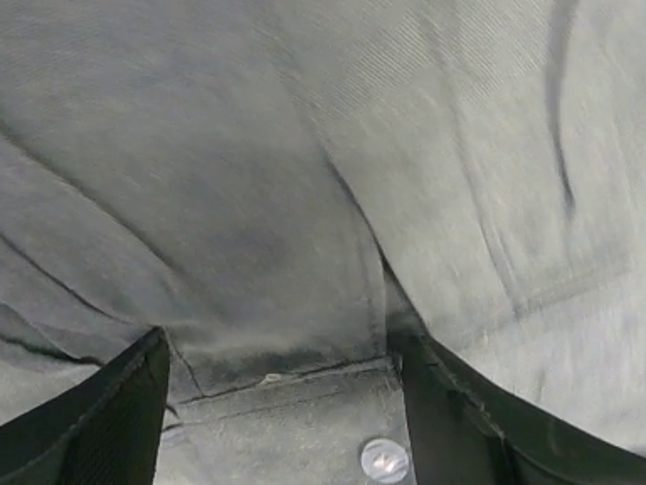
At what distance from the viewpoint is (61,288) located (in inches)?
5.16

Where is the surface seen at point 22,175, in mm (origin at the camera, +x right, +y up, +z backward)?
(-54, 12, -117)

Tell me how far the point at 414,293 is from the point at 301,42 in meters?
0.06

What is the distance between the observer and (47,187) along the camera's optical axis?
12.0cm

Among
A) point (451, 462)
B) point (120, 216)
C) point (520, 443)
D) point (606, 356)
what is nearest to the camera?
point (520, 443)

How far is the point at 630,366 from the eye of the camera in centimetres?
19.9

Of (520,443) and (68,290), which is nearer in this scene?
(520,443)

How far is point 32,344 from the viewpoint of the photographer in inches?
5.39

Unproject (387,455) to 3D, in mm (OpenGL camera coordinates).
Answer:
(19, -63, -194)

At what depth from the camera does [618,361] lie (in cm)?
19.4

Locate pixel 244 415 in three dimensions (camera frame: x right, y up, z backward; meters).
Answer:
(-0.020, -0.045, -0.169)

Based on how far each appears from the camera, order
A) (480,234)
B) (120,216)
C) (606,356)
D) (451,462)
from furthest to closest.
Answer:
(606,356), (480,234), (120,216), (451,462)

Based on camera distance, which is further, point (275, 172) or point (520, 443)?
point (275, 172)

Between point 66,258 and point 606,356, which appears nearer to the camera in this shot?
point 66,258

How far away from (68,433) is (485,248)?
0.10 m

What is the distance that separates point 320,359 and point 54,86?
87mm

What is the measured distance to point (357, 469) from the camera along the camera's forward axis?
0.20 m

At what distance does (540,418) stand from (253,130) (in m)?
0.07

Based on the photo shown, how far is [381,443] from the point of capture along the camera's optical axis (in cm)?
19.0

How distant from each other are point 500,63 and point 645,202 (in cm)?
6.1

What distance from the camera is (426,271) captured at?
15.0 cm

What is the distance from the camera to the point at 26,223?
122mm

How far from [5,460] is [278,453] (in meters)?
0.12
